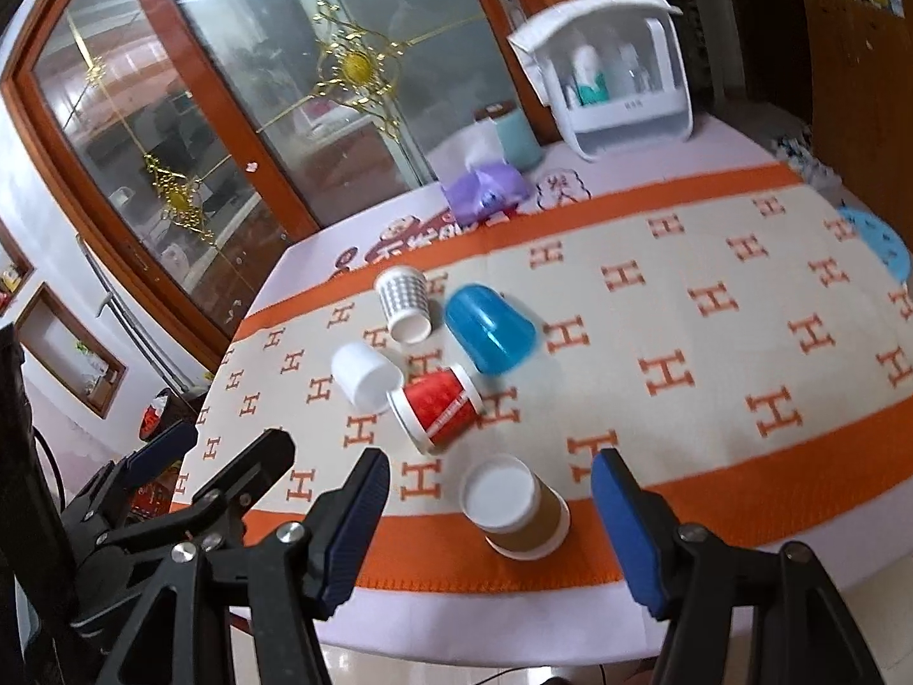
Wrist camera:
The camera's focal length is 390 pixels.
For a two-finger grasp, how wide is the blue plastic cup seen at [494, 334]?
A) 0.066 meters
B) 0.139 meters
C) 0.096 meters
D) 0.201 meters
A)
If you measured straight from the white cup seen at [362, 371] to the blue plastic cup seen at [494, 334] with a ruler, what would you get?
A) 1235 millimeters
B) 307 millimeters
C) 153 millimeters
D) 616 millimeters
C)
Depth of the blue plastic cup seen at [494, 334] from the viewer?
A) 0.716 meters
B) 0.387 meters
B)
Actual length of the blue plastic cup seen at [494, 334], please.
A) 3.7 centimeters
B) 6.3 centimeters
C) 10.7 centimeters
C)
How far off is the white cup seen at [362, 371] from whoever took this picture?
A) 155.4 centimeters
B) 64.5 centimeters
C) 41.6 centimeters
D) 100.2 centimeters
C)
